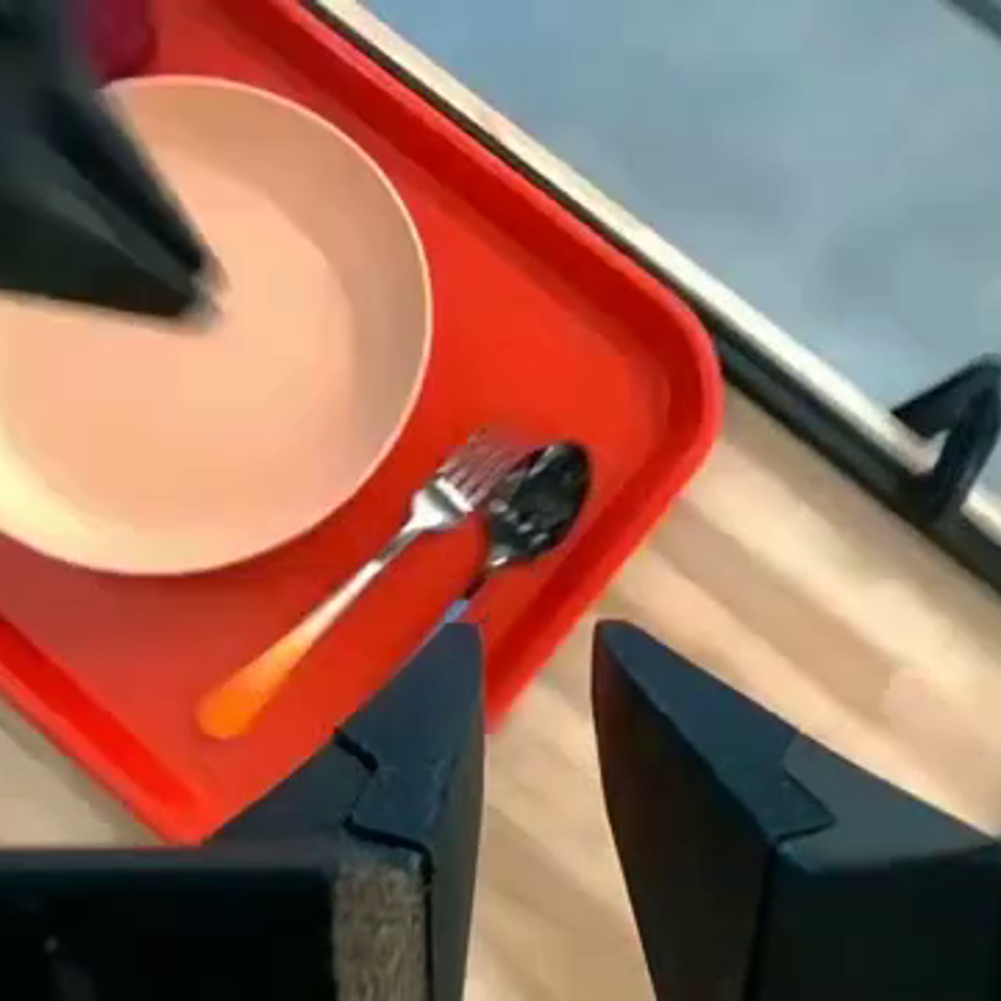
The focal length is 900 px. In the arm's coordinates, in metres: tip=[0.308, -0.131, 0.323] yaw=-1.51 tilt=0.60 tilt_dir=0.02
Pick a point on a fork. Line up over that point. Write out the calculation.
Fork: at (290, 652)
Spot straight below the gripper: (463, 710)
Gap right in the image ~ -0.083 m
Gap up in the image ~ 0.027 m
Image right, in the arm's axes = (cos(yaw), sin(yaw)) = (cos(-1.51), sin(-1.51)) = (0.061, -0.998)
Image up, in the arm's axes = (-sin(yaw), cos(yaw)) = (0.998, 0.061)
Move = gap right * image right + gap up * image up = -0.083 * (0.061, -0.998) + 0.027 * (0.998, 0.061) = (0.022, 0.084) m
Goal = tip + move = (0.308, -0.131) + (0.022, 0.084) = (0.330, -0.047) m
Length of the move = sqrt(0.022**2 + 0.084**2) = 0.087 m
Lined up before moving (within 0.02 m)? 0.087 >= 0.02, so no
